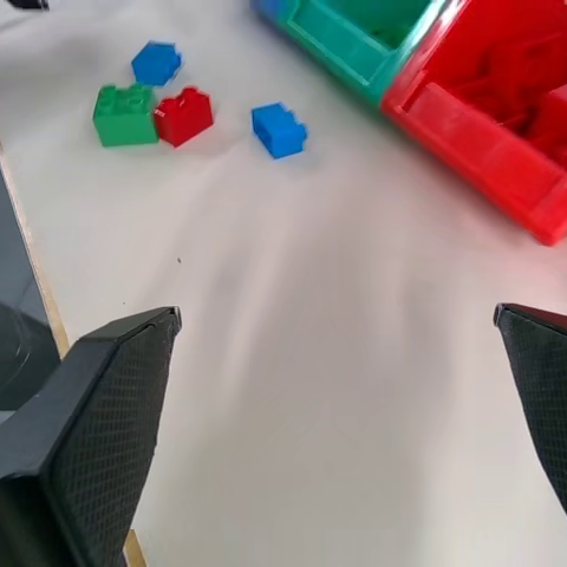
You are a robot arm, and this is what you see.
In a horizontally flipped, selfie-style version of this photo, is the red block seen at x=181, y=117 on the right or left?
right
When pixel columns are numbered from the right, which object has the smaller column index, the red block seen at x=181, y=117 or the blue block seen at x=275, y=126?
the blue block
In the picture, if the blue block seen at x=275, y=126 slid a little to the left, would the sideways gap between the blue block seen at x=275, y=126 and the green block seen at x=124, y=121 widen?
no
